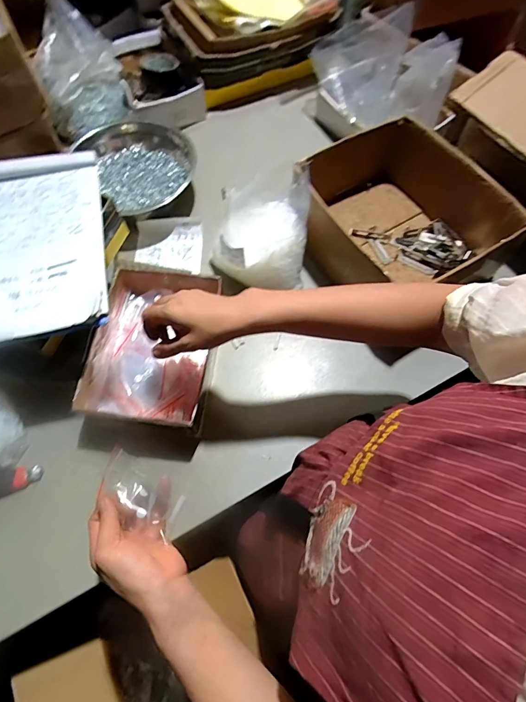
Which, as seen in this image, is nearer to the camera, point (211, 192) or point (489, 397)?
point (489, 397)

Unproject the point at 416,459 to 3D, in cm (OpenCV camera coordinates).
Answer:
(11.4, 8.3, 27.0)

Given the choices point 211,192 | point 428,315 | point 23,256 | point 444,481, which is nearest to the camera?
point 444,481

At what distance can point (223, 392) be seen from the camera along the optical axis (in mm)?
563

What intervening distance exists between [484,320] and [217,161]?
0.641 metres

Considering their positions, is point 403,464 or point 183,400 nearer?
point 403,464

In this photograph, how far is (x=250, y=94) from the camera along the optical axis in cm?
89.1

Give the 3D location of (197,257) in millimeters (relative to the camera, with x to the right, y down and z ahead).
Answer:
(-124, -172, 694)

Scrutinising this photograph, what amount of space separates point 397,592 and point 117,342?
1.689ft

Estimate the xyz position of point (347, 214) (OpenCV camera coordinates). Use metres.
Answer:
(0.161, -0.260, 0.736)

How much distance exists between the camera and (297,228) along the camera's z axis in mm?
621

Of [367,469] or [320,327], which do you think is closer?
[367,469]

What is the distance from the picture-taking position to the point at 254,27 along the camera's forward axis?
2.731 ft

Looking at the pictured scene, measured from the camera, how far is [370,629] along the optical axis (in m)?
0.209

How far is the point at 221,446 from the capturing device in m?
0.540

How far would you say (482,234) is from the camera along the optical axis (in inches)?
25.83

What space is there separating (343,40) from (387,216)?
1.283 feet

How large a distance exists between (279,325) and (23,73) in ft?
1.989

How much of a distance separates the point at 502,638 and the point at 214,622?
26.0cm

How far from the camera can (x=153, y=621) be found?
305 millimetres

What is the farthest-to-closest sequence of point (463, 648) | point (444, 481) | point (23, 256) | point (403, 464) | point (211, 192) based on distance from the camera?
point (211, 192), point (23, 256), point (403, 464), point (444, 481), point (463, 648)

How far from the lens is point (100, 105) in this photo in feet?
2.603

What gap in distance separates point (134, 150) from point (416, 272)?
620mm
